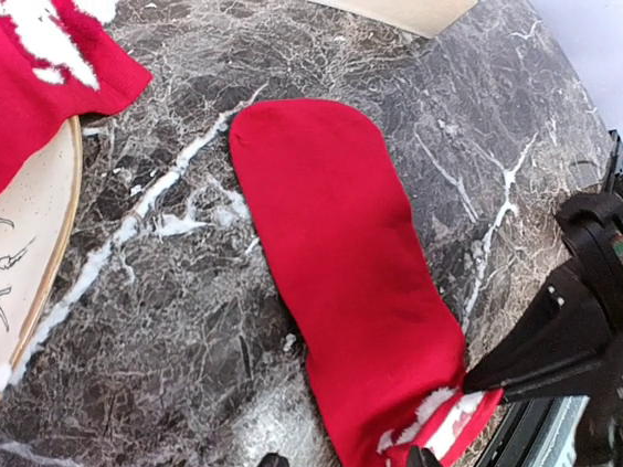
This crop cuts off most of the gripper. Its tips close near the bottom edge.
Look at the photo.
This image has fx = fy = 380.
Please give the horizontal and the vertical move that line up the jaws with the round beige plate @ (x=35, y=210). -> Left 103 mm, then up 62 mm.
Please give the horizontal and the vertical move that line up the jaws with the sock @ (x=323, y=190). -> Left 10 mm, then up 46 mm.
In the approach direction, what's the distance between the fingertips and the round beige plate @ (x=35, y=210)? -> Approximately 35 mm.
How far forward along the gripper's axis does the sock @ (x=323, y=190) sit relative to the gripper's fingertips? -> Approximately 109 mm.
